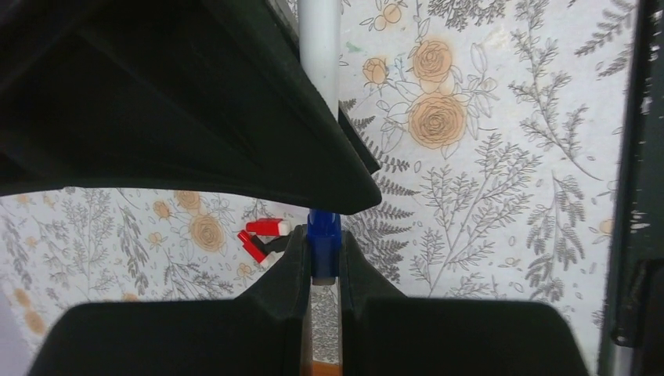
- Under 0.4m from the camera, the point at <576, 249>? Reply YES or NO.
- YES.
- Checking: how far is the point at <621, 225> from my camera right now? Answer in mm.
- 227mm.
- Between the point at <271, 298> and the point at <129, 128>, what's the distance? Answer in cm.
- 5.2cm.
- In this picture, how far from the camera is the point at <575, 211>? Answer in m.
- 0.232m.
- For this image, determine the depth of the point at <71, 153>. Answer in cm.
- 7.9cm.
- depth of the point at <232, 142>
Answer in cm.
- 8.3cm.
